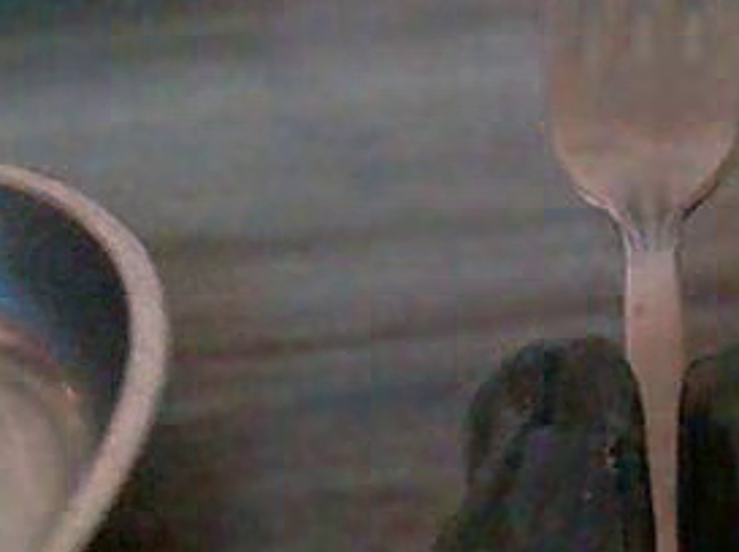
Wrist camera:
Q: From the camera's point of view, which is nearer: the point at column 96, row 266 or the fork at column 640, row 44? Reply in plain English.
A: Of the point at column 96, row 266 and the fork at column 640, row 44, the camera is closer to the fork at column 640, row 44.
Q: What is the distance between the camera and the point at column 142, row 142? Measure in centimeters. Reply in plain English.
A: The range from the camera to the point at column 142, row 142 is 26.3 centimeters.
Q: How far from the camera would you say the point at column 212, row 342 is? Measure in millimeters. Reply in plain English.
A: Measured from the camera, the point at column 212, row 342 is 198 millimeters away.
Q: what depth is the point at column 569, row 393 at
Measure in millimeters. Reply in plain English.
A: Seen from the camera, the point at column 569, row 393 lies at a depth of 81 millimeters.
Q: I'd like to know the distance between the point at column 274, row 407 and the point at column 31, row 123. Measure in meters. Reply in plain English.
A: As the crow flies, the point at column 274, row 407 to the point at column 31, row 123 is 0.127 meters.
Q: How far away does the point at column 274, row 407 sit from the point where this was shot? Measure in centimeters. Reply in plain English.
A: The distance between the lens and the point at column 274, row 407 is 18.3 centimeters.
